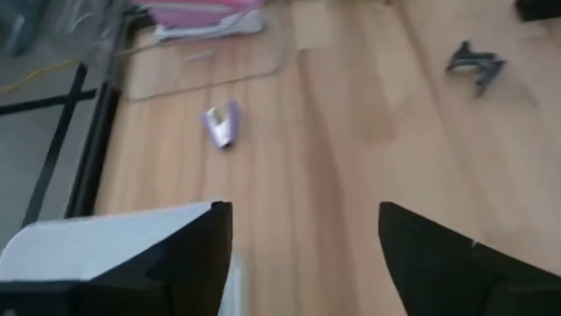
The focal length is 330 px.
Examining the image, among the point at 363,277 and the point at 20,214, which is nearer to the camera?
the point at 363,277

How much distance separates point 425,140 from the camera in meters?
0.33

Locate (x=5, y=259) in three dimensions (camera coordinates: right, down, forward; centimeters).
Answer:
(-22.6, 8.3, 26.2)

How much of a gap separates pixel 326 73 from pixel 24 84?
7.391 ft

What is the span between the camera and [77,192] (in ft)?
1.18

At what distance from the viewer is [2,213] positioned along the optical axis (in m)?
1.49

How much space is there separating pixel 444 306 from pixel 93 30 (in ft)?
1.59

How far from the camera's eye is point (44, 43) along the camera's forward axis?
211.3cm

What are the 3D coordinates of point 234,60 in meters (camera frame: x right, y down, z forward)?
(-0.061, -0.129, 0.432)

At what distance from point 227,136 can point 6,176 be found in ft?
5.94

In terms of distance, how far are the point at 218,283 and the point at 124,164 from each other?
0.34m

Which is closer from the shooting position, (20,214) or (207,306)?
(207,306)

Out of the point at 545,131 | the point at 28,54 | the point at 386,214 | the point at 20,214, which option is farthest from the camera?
the point at 28,54

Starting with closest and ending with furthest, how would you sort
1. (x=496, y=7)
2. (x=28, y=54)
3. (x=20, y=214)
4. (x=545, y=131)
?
(x=545, y=131) → (x=496, y=7) → (x=20, y=214) → (x=28, y=54)

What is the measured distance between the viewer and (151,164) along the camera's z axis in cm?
37.7

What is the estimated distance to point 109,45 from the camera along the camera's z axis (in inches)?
17.53

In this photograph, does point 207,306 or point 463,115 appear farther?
point 463,115

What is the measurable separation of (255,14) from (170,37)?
139mm

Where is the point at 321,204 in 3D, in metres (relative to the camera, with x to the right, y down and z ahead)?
(0.039, 0.045, 0.315)

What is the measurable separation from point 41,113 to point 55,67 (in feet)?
1.18

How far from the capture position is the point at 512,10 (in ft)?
1.26

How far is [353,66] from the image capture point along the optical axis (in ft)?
1.28

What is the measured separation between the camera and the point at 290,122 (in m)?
0.37
